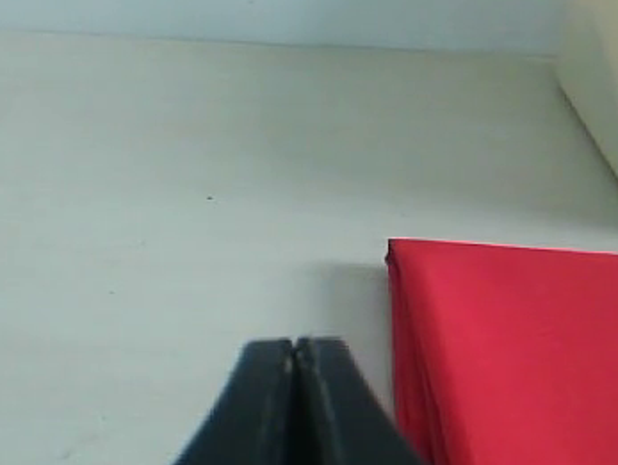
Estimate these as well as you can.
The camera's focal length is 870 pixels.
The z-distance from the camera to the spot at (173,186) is 498 millimeters.
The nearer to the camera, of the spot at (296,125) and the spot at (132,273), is the spot at (132,273).
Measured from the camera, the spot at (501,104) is 608 millimeters away.
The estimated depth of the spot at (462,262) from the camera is 420 millimeters.
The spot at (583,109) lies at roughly 578 millimeters from the camera.
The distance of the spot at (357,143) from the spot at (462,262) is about 155 millimeters.
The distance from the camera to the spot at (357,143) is 551 millimeters.
